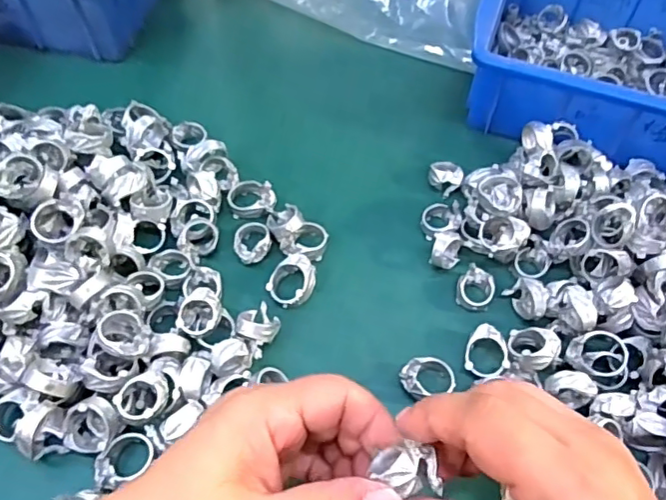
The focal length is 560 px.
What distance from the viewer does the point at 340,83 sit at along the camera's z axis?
46.8 centimetres

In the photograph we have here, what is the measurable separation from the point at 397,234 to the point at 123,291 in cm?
17.3

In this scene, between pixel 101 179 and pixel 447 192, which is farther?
pixel 447 192

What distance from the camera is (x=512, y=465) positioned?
17.7 cm

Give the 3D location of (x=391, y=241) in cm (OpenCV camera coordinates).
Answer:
(4.0, -0.6, 37.4)

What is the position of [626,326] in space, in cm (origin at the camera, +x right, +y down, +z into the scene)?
(17.4, 4.5, 32.0)

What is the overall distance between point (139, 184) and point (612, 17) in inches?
16.42

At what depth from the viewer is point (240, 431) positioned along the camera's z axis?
205 mm

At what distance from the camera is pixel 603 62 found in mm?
442

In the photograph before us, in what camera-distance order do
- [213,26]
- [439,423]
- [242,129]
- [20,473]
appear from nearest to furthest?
[439,423]
[20,473]
[242,129]
[213,26]

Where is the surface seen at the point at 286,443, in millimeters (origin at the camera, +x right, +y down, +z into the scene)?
(-18, 73, 214)

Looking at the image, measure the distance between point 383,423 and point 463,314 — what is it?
0.14 meters

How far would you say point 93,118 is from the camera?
0.39 m

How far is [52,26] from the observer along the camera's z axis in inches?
17.49

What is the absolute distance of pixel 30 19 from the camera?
1.467 feet

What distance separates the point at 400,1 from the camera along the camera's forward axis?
17.43 inches

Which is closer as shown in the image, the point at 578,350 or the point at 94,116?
the point at 578,350

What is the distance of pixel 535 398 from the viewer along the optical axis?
0.678ft

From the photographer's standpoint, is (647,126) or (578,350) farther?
(647,126)

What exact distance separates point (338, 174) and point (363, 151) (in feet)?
0.10

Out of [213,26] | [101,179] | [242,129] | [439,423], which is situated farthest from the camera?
[213,26]

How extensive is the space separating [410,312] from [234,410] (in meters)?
0.16

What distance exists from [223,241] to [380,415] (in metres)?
0.18
